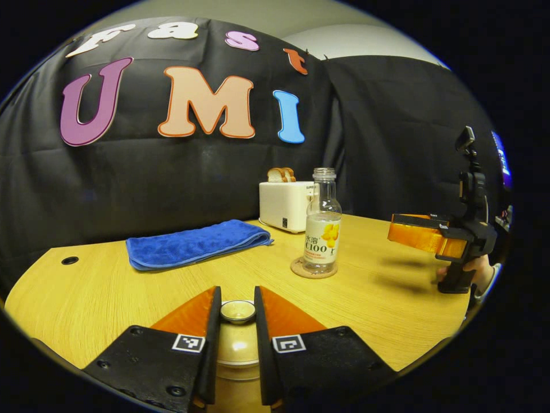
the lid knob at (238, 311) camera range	108 mm
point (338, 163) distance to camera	905 mm
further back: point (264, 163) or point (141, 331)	Point (264, 163)
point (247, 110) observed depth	569 mm
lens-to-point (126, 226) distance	396 mm
